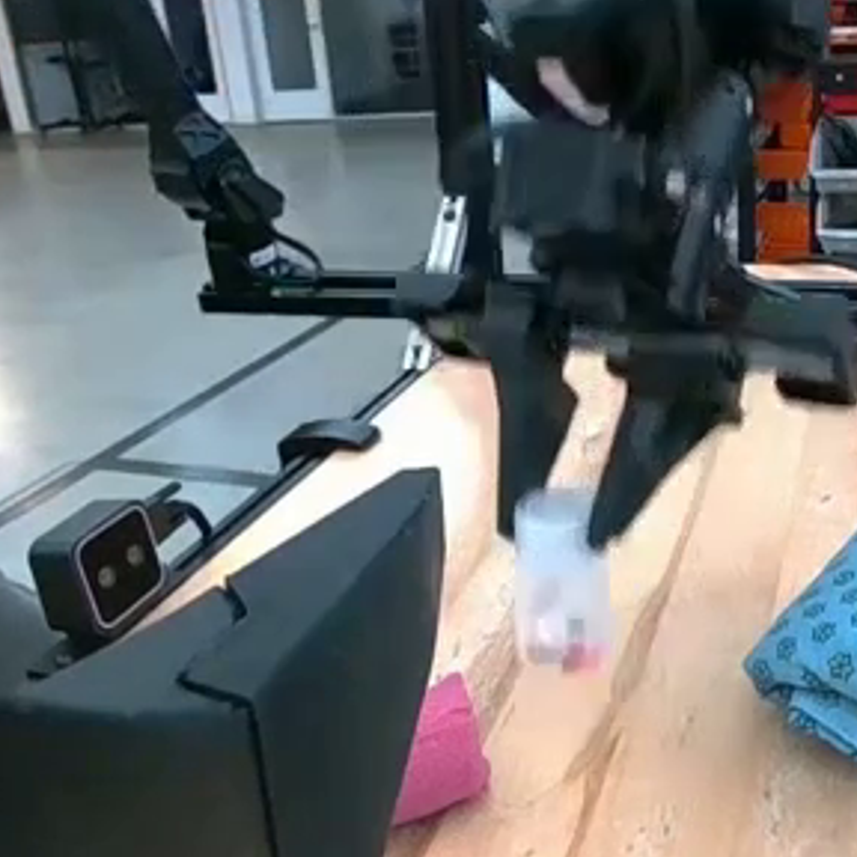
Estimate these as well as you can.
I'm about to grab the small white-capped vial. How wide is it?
About 33 mm.

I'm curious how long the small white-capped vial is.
Approximately 64 mm.

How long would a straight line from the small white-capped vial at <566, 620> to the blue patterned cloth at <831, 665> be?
My estimate is 92 mm.

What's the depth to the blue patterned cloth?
321 mm.

